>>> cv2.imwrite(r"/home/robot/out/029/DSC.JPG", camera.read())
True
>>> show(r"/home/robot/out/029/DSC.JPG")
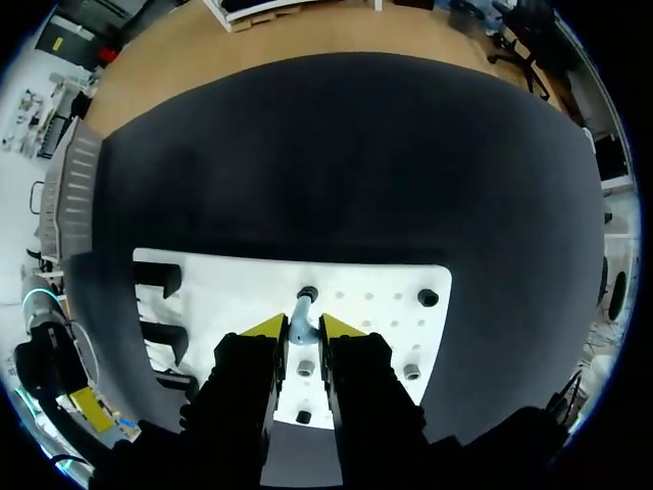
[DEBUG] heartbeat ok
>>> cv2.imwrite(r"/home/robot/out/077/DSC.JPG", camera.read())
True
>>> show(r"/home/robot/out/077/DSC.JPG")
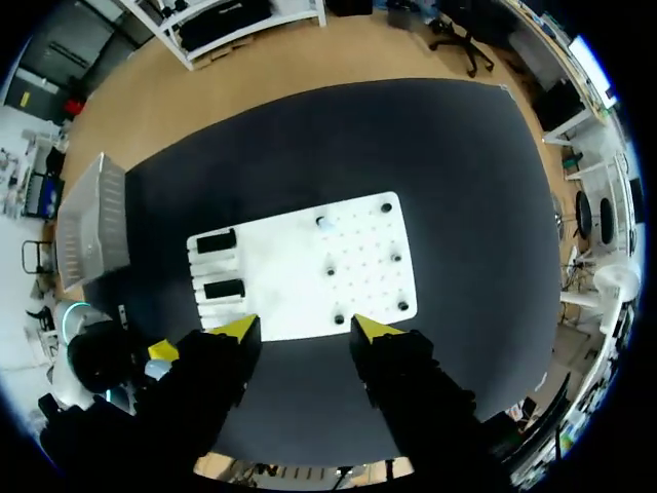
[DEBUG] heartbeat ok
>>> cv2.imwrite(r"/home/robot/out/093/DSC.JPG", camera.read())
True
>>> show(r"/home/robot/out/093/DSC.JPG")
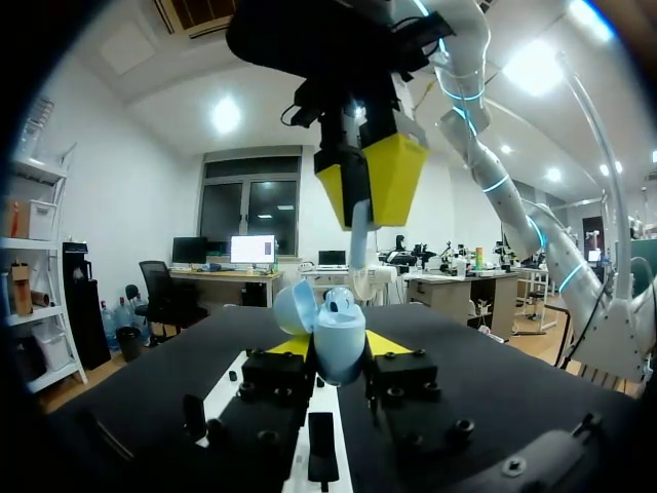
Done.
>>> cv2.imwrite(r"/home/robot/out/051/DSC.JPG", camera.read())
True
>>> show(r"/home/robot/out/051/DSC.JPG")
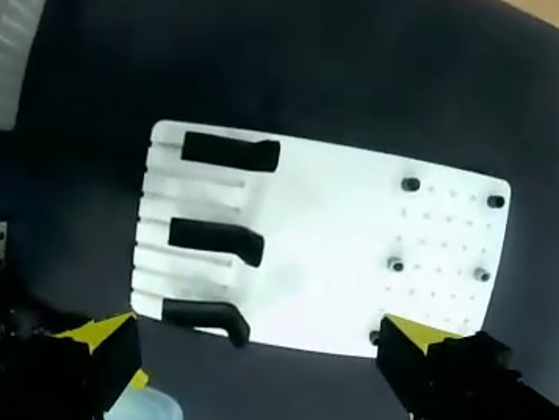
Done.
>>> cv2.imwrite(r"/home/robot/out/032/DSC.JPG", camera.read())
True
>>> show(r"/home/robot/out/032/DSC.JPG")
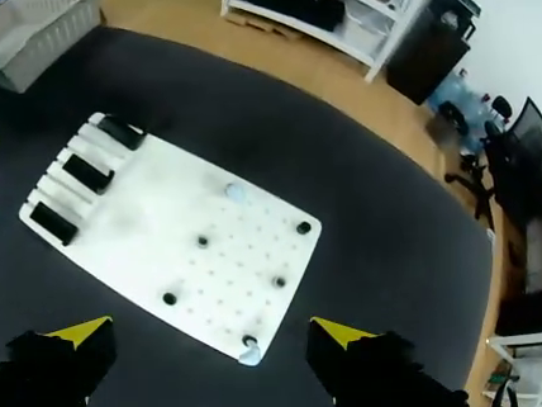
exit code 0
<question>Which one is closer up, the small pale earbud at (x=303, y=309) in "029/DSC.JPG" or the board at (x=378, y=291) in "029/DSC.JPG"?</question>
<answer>It's the small pale earbud.</answer>
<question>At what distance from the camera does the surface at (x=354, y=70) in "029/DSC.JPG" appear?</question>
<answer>Estimated at 141 millimetres.</answer>
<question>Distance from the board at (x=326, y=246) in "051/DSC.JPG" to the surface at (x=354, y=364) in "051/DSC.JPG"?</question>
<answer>My estimate is 105 millimetres.</answer>
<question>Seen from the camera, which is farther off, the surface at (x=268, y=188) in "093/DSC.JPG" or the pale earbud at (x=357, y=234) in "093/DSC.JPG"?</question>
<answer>The surface at (x=268, y=188) in "093/DSC.JPG" is the farther one.</answer>
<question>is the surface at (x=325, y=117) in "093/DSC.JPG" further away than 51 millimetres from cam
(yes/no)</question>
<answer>Yes.</answer>
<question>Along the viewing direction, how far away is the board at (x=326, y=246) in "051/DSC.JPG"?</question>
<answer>Roughly 240 millimetres from the viewpoint.</answer>
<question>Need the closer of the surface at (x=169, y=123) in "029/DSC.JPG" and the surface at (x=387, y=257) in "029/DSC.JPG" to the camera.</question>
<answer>Looks like the surface at (x=387, y=257) in "029/DSC.JPG".</answer>
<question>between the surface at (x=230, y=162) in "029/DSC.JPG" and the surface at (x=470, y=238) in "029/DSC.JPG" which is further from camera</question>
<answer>The surface at (x=230, y=162) in "029/DSC.JPG" is more distant.</answer>
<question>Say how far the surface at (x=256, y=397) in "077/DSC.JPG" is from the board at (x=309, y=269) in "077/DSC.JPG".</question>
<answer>That's roughly 228 millimetres.</answer>
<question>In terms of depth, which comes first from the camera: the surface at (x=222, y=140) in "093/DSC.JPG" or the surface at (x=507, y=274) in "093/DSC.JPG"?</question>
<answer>The nearer one is the surface at (x=507, y=274) in "093/DSC.JPG".</answer>
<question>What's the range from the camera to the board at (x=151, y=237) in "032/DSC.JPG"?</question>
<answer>232 millimetres, roughly.</answer>
